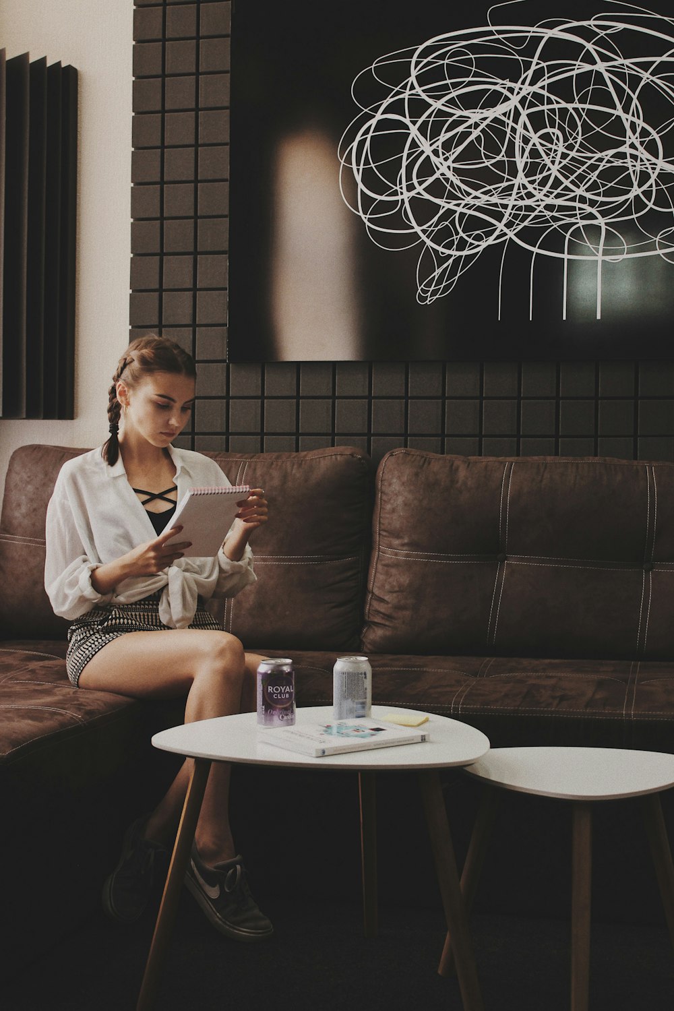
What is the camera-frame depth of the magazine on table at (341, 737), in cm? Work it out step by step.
Edges: (269, 744), (422, 730)
True size across the line of sight: about 26.8 cm
Size in pixels = sqrt((422 - 269)^2 + (744 - 730)^2) = 154 px
Focal length: about 950 px
Distance from the camera = focal length * true size / size in pixels = 950 * 26.8 / 154 = 165.3 cm
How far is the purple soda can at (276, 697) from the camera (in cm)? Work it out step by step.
Edges: (276, 658), (276, 727)
True size across the line of sight: about 12.8 cm
Size in pixels = 727 - 658 = 69 px
Distance from the camera = focal length * true size / size in pixels = 950 * 12.8 / 69 = 176.2 cm
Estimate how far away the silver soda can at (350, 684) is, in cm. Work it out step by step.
Edges: (352, 656), (352, 719)
True size across the line of sight: about 12.0 cm
Size in pixels = 719 - 656 = 63 px
Distance from the camera = focal length * true size / size in pixels = 950 * 12.0 / 63 = 181.0 cm
